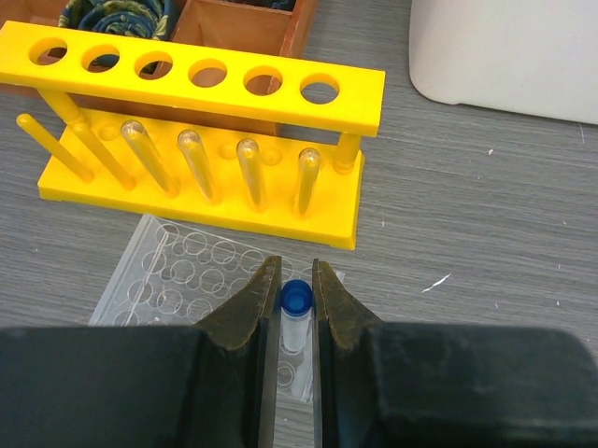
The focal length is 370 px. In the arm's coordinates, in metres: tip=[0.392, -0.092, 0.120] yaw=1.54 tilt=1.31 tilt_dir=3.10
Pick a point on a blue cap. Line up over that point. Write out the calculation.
Blue cap: pixel (295, 301)
Spot straight below the gripper: (290, 316)
Gap right in the picture ≈ 0.001 m
Gap up in the picture ≈ -0.013 m (as if seen from straight overhead; perspective puts the point's pixel above the landing spot)
Picture right, in the arm's axes = (cos(yaw), sin(yaw)) = (cos(1.54), sin(1.54)) = (0.031, 1.000)
Picture up, in the arm's axes = (-sin(yaw), cos(yaw)) = (-1.000, 0.031)
Move = gap right * picture right + gap up * picture up = 0.001 * (0.031, 1.000) + (-0.013) * (-1.000, 0.031) = (0.013, 0.001) m
Target = tip + move = (0.392, -0.092) + (0.013, 0.001) = (0.405, -0.091) m
Distance to move = sqrt(0.013^2 + 0.001^2) = 0.013 m
Already lined up (within 0.02 m)? 0.013 < 0.02, so yes
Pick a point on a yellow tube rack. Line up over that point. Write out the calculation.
Yellow tube rack: pixel (121, 184)
Spot straight below the gripper: (290, 316)
Gap right in the picture ≈ -0.119 m
Gap up in the picture ≈ 0.084 m
Picture right, in the arm's axes = (cos(yaw), sin(yaw)) = (cos(1.54), sin(1.54)) = (0.031, 1.000)
Picture up, in the arm's axes = (-sin(yaw), cos(yaw)) = (-1.000, 0.031)
Move = gap right * picture right + gap up * picture up = -0.119 * (0.031, 1.000) + 0.084 * (-1.000, 0.031) = (-0.088, -0.116) m
Target = tip + move = (0.392, -0.092) + (-0.088, -0.116) = (0.304, -0.208) m
Distance to move = sqrt((-0.088)^2 + (-0.116)^2) = 0.146 m
Already lined up (within 0.02 m)? 0.146 >= 0.02, so no
